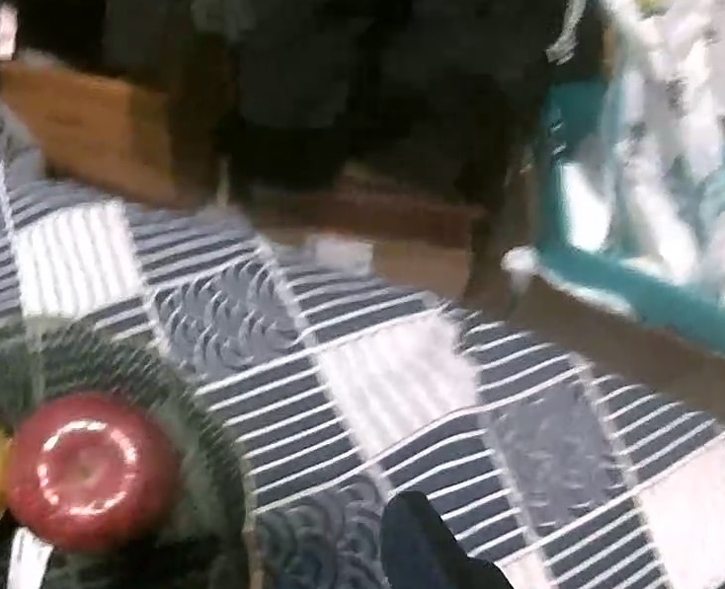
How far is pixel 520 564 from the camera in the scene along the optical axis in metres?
0.263

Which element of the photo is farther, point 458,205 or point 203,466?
point 458,205

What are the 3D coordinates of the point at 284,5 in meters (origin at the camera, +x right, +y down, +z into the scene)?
(-0.051, -0.243, 0.473)

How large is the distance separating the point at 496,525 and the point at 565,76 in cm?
46.1

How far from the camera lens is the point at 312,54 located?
50.8 centimetres

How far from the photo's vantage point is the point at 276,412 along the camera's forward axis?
0.294m

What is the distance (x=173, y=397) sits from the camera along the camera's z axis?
25.1cm

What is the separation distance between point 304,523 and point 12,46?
0.887 meters

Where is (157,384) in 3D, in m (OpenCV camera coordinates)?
(-0.089, 0.039, 0.254)

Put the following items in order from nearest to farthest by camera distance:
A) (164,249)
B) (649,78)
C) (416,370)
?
(416,370) < (164,249) < (649,78)

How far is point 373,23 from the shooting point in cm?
53.3

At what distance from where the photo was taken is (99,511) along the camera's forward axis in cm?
20.7

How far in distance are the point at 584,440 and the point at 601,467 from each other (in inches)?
0.68

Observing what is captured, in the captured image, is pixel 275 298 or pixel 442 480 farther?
pixel 275 298

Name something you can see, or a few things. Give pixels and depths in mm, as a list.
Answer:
- teal bin (691, 295): 442 mm
- red apple (94, 473): 214 mm

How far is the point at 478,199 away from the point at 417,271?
0.416 ft

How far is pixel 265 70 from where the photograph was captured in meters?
0.516

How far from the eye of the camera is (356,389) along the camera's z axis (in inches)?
12.00
